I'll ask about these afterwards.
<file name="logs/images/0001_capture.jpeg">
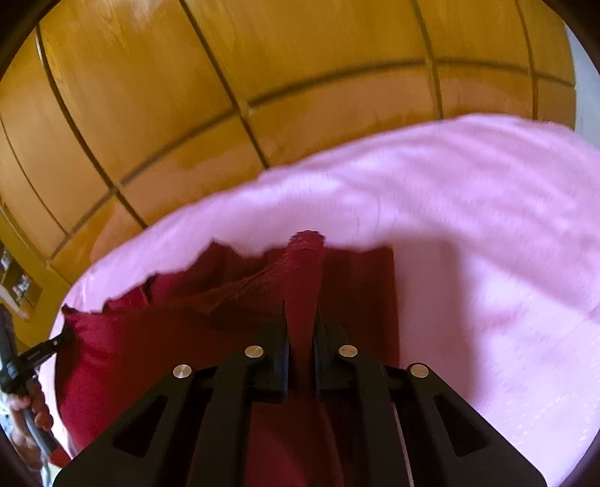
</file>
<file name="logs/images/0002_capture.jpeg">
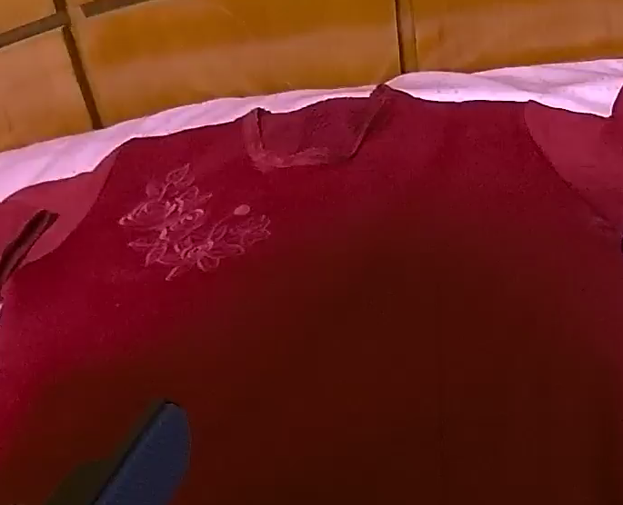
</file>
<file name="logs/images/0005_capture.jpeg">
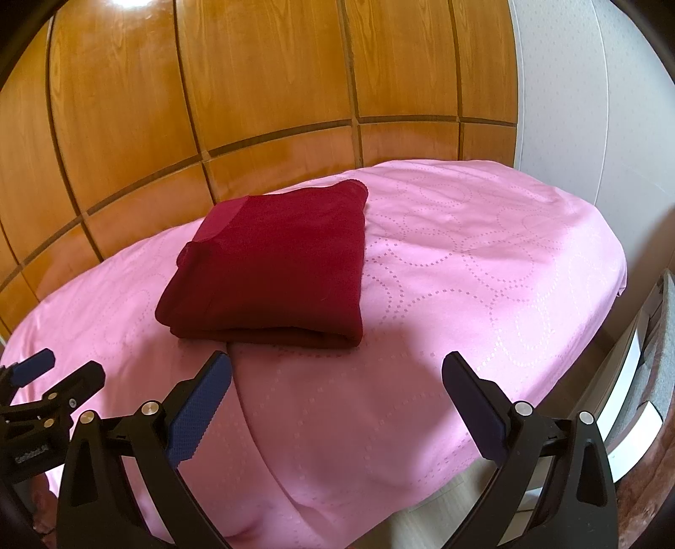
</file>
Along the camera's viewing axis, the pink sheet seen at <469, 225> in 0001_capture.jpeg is 0.19 m out.
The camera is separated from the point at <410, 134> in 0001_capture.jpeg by 0.35 m.
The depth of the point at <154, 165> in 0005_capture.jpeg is 0.46 m.
